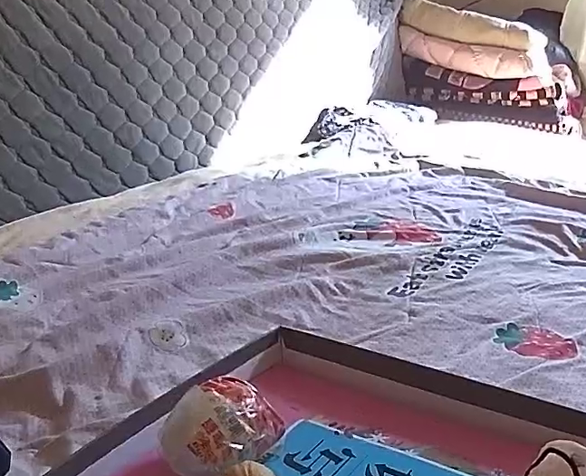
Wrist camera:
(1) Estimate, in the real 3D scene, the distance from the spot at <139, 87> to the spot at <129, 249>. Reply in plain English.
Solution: In the real scene, the spot at <139, 87> and the spot at <129, 249> are separated by 18.0 inches, point to point.
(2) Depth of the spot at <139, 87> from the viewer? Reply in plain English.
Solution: In camera coordinates, the spot at <139, 87> has a depth of 39.1 inches.
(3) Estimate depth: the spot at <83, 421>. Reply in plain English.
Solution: Relative to the camera, the spot at <83, 421> sits at a depth of 14.3 inches.
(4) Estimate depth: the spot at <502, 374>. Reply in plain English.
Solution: Relative to the camera, the spot at <502, 374> sits at a depth of 15.8 inches.
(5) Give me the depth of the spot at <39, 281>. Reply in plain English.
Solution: The spot at <39, 281> has a depth from the camera of 22.7 inches.
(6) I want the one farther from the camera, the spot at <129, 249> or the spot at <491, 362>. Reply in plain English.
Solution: Of the spot at <129, 249> and the spot at <491, 362>, the one farther from the camera is the spot at <129, 249>.
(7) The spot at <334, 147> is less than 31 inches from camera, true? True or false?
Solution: false
